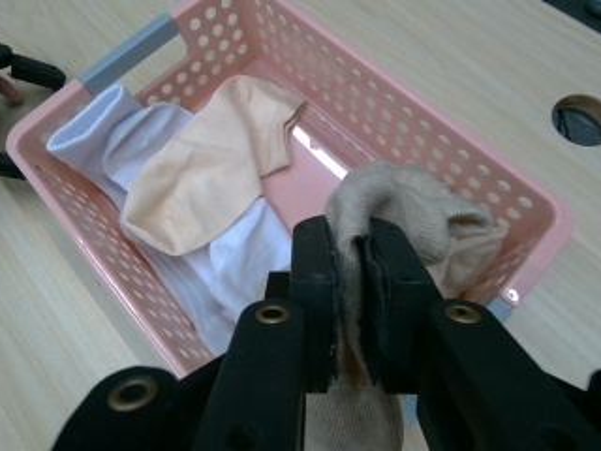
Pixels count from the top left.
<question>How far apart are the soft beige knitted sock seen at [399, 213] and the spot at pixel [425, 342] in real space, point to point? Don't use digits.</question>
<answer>Six centimetres.</answer>
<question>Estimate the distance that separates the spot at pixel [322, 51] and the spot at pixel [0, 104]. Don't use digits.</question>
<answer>Thirty-two centimetres.</answer>
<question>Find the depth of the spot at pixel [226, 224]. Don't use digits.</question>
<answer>Thirty centimetres.</answer>
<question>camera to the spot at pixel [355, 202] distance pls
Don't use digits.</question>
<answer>Eleven centimetres.</answer>
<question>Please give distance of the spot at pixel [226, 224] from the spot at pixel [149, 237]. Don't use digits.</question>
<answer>Five centimetres.</answer>
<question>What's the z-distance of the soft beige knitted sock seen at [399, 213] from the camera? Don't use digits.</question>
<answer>Twelve centimetres.</answer>
